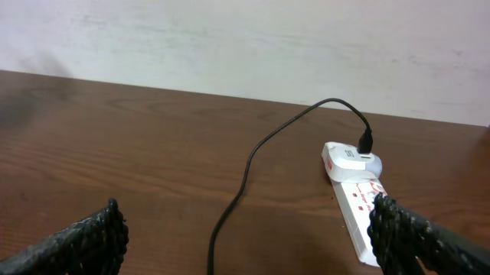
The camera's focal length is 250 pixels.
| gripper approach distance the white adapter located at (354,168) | 20.8 cm. |
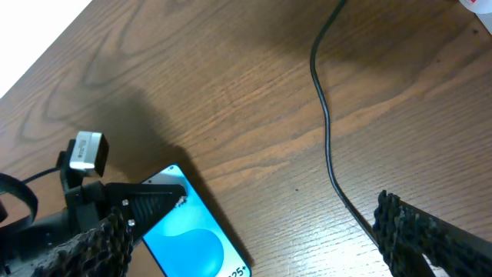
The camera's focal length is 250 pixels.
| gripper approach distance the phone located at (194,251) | 14.1 cm. |
